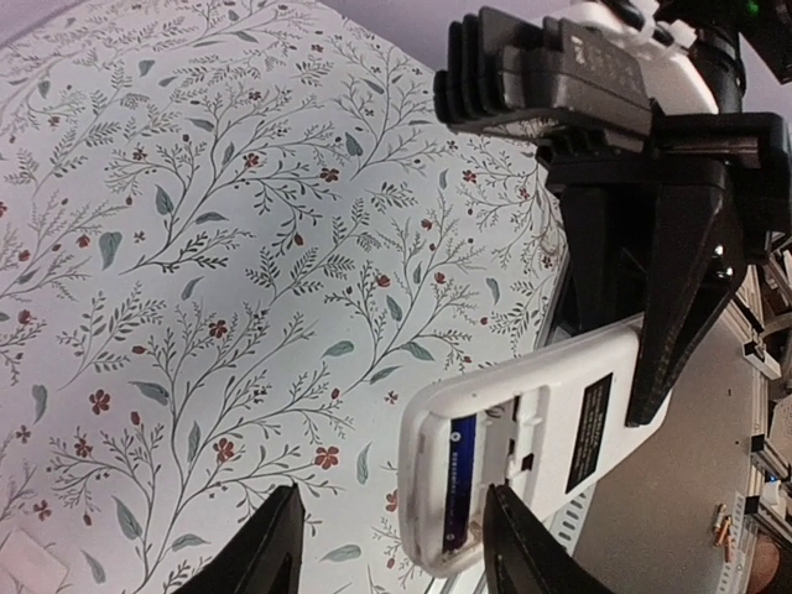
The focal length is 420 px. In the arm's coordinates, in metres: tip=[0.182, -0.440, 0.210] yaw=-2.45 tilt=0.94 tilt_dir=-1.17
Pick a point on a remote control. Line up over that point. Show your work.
Remote control: pixel (545, 433)
Spot straight below the gripper: (393, 508)
Gap right in the picture ≈ 0.034 m
Gap up in the picture ≈ 0.017 m
Picture right, in the arm's axes = (cos(yaw), sin(yaw)) = (cos(-2.45), sin(-2.45)) = (-0.770, -0.638)
Picture up, in the arm's axes = (-sin(yaw), cos(yaw)) = (0.638, -0.770)
Move = gap right · picture right + gap up · picture up = 0.034 · (-0.770, -0.638) + 0.017 · (0.638, -0.770) = (-0.015, -0.035) m
Target = tip + move = (0.182, -0.440) + (-0.015, -0.035) = (0.167, -0.475) m
Length of the move = √((-0.015)² + (-0.035)²) = 0.038 m
Lined up before the move (within 0.02 m)? 0.038 ≥ 0.02, so no
